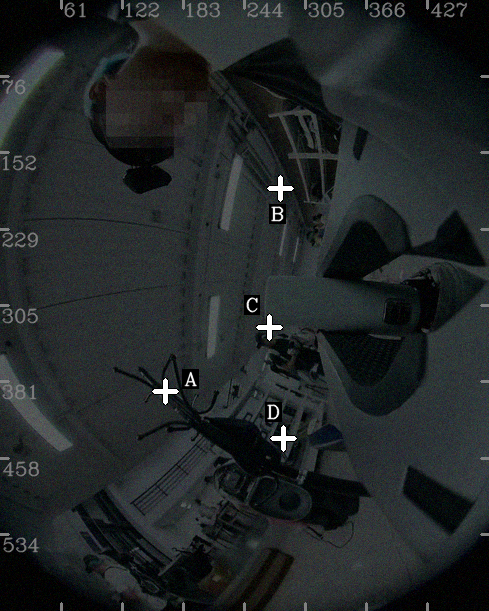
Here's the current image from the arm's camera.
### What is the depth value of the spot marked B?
The spot marked B sits 3.65m from the camera.

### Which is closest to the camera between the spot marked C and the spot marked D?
Of the spot marked D and the spot marked C, the one nearer the lens is the spot marked D.

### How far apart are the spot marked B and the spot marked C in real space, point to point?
Measured in 3D, the distance from the spot marked B to the spot marked C is 4.48m.

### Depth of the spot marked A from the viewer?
The spot marked A appears at a camera distance of 0.47m.

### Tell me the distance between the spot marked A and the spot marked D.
Measured point to point, the spot marked A and the spot marked D are 3.32m apart.

